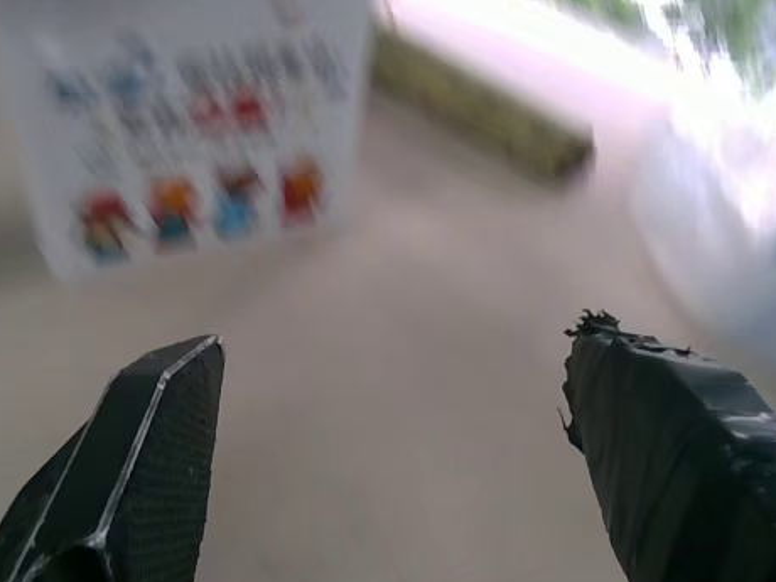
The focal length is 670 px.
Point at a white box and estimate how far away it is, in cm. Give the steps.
Location: (179, 46)
Endpoints: (6, 104), (370, 31)
Size in the image = sqrt((370 - 6)^2 + (104 - 31)^2) = 371 px
Physical size: about 17.1 cm
Depth = focal length * physical size / size in the image = 670 * 17.1 / 371 = 30.9 cm
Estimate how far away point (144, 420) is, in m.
0.072
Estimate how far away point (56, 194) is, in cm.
31.8
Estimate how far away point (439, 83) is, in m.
0.442
